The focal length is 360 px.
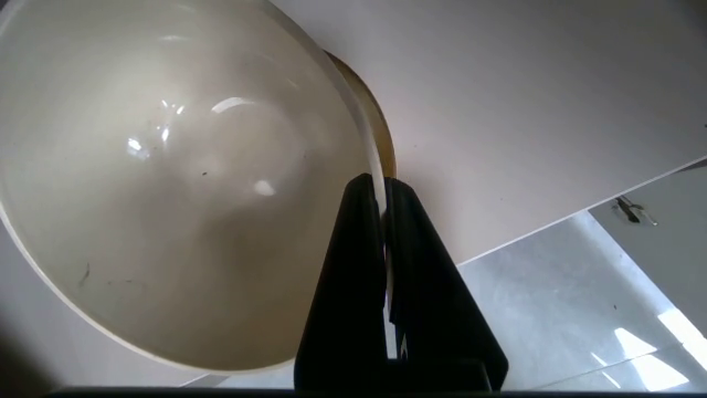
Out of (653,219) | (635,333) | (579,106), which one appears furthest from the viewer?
(635,333)

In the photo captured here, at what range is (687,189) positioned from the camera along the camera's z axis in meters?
0.236

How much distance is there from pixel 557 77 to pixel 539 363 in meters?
0.492

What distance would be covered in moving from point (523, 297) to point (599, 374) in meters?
0.138

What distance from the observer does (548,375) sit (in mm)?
532

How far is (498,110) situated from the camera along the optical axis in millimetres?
202

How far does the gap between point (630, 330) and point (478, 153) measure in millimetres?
478

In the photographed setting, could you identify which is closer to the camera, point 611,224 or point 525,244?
point 611,224

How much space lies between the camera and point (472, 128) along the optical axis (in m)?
0.207

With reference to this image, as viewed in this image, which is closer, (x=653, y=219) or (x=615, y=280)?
(x=653, y=219)

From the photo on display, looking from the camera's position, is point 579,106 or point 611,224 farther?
point 611,224

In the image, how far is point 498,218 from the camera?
206mm

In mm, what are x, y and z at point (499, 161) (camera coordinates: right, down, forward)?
(84, -20, 206)

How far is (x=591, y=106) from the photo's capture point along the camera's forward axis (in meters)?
0.197

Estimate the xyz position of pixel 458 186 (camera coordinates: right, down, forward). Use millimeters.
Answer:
(62, -7, 210)

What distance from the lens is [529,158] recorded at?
8.02 inches

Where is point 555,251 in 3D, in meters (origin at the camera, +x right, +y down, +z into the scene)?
(0.305, 0.080, 0.540)

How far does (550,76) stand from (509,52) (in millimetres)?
26

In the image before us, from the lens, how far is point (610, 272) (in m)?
0.513

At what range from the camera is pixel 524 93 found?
19.8 cm

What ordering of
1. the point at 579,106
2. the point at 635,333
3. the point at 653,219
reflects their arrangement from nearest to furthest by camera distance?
the point at 579,106 < the point at 653,219 < the point at 635,333

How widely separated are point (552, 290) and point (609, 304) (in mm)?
72

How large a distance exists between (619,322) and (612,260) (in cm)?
8.6
